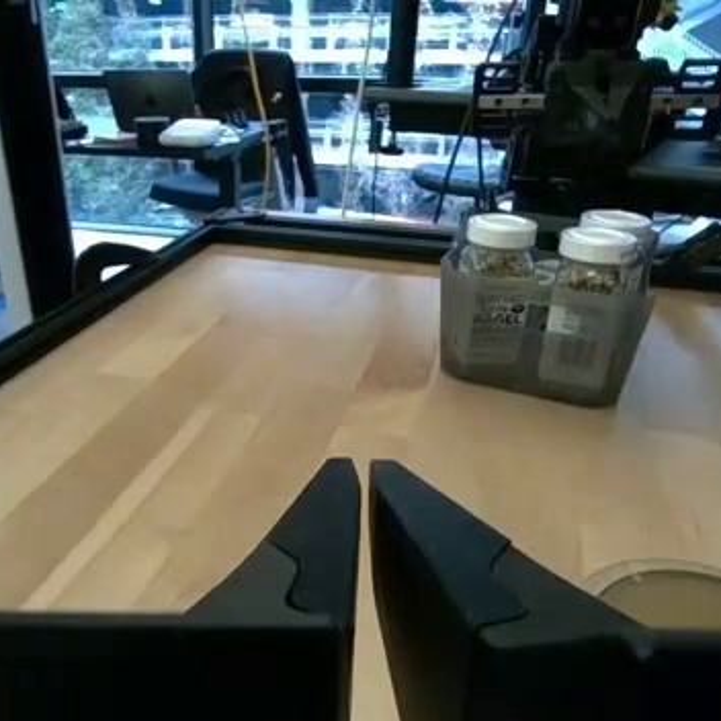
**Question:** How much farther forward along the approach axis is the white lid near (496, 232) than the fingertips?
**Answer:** 34.1 centimetres.

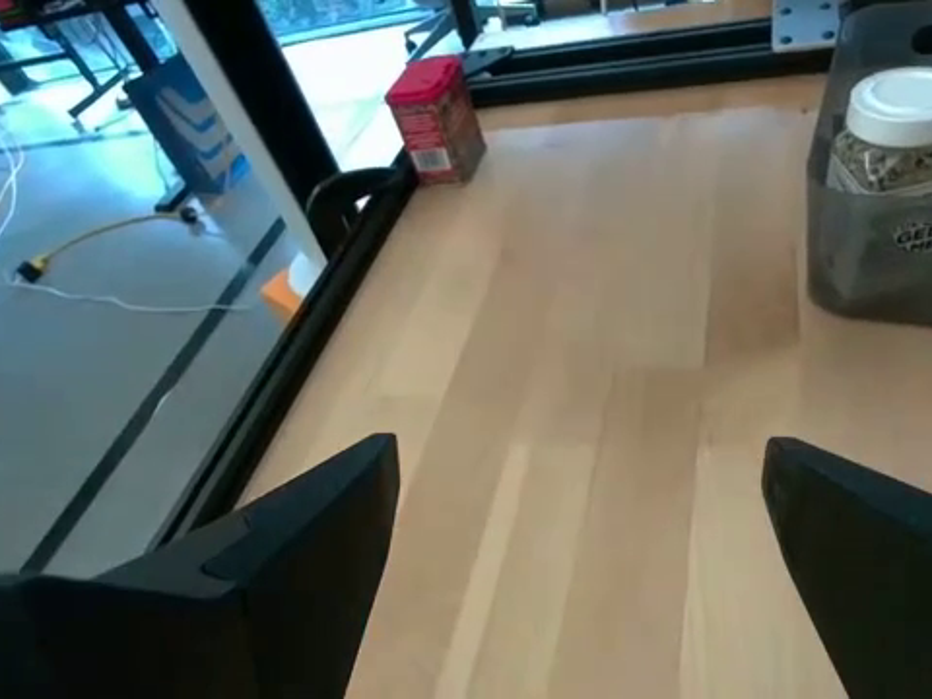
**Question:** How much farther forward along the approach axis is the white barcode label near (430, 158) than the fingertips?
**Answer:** 42.4 centimetres.

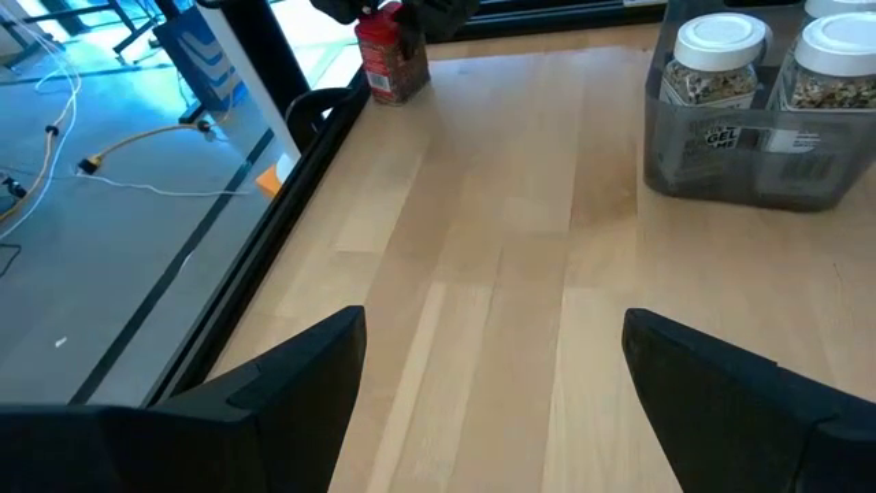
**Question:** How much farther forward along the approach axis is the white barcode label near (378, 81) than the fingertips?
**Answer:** 42.1 centimetres.

